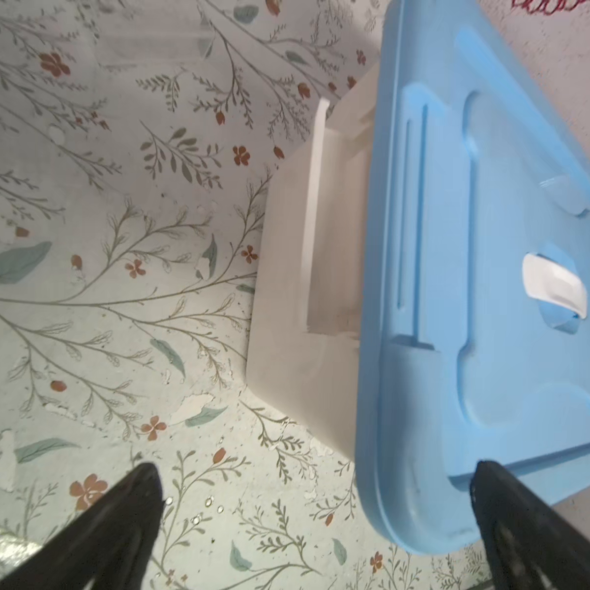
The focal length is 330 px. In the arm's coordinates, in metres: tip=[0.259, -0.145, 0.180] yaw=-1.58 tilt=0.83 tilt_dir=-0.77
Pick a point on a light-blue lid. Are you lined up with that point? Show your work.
Light-blue lid: pixel (492, 375)
Going straight down, the gripper lands at: (167, 391)
Offset right in the picture ~ 0.101 m
Offset up in the picture ~ 0.019 m
Picture right, in the arm's axes = (cos(yaw), sin(yaw)) = (cos(-1.58), sin(-1.58)) = (-0.009, -1.000)
Picture up, in the arm's axes = (-sin(yaw), cos(yaw)) = (1.000, -0.009)
Move = offset right * picture right + offset up * picture up = 0.101 * (-0.009, -1.000) + 0.019 * (1.000, -0.009) = (0.018, -0.101) m
Target = tip + move = (0.259, -0.145) + (0.018, -0.101) = (0.277, -0.246) m
Length of the move = sqrt(0.018**2 + (-0.101)**2) = 0.103 m
Lined up (within 0.02 m)? 0.103 >= 0.02, so no
